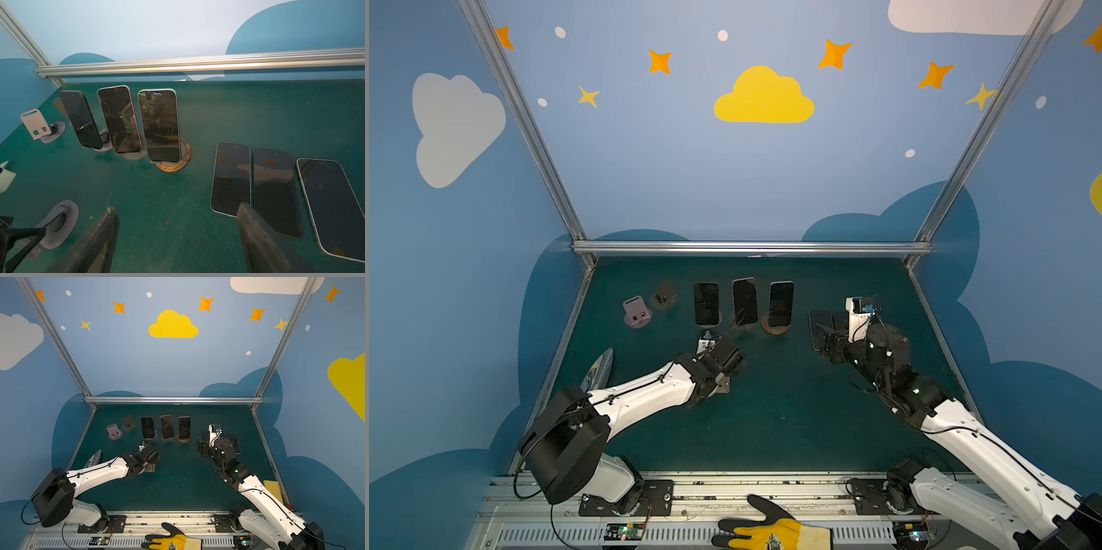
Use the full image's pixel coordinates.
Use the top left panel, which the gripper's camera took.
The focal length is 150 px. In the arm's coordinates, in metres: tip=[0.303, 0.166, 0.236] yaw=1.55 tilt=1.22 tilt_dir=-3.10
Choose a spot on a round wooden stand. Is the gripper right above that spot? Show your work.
Round wooden stand: at (186, 151)
Going straight down, the gripper lands at: (198, 253)
Gap right in the picture ≈ -0.009 m
Gap up in the picture ≈ 0.184 m
Picture right, in the arm's axes = (cos(yaw), sin(yaw)) = (cos(1.55), sin(1.55)) = (0.021, 1.000)
Picture up, in the arm's axes = (-sin(yaw), cos(yaw)) = (-1.000, 0.021)
Move = gap right × picture right + gap up × picture up = -0.009 × (0.021, 1.000) + 0.184 × (-1.000, 0.021) = (-0.184, -0.005) m
Goal = tip + move = (0.303, 0.166) + (-0.184, -0.005) = (0.119, 0.161) m
Distance to move = √((-0.184)² + (-0.005)²) = 0.184 m
Lined up (within 0.02 m)? 0.184 ≥ 0.02, so no
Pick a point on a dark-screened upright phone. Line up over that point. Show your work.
Dark-screened upright phone: at (161, 125)
Going straight down, the gripper lands at: (198, 253)
Gap right in the picture ≈ -0.044 m
Gap up in the picture ≈ 0.172 m
Picture right, in the arm's axes = (cos(yaw), sin(yaw)) = (cos(1.55), sin(1.55)) = (0.021, 1.000)
Picture up, in the arm's axes = (-sin(yaw), cos(yaw)) = (-1.000, 0.021)
Move = gap right × picture right + gap up × picture up = -0.044 × (0.021, 1.000) + 0.172 × (-1.000, 0.021) = (-0.173, -0.040) m
Goal = tip + move = (0.303, 0.166) + (-0.173, -0.040) = (0.130, 0.126) m
Distance to move = √((-0.173)² + (-0.040)²) = 0.178 m
Lined up to begin with (within 0.02 m)? 0.178 ≥ 0.02, so no
